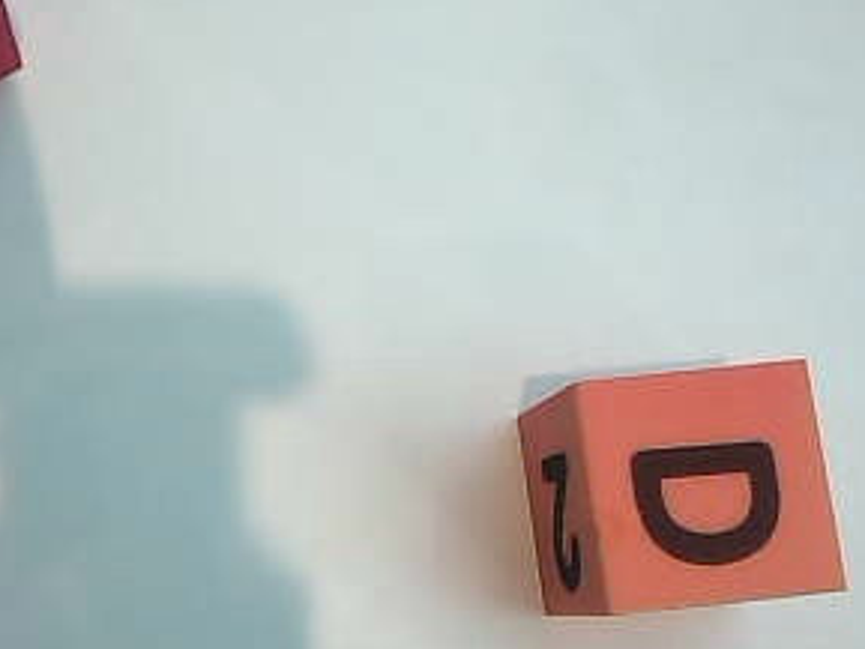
Would you be wrong to say the orange block located at (680, 486) is in neither the centre nor the left of the picture?
a. no
b. yes

a

If this photo were printed across a two-page spread, which page would the orange block located at (680, 486) be on, right or left?
a. right
b. left

a

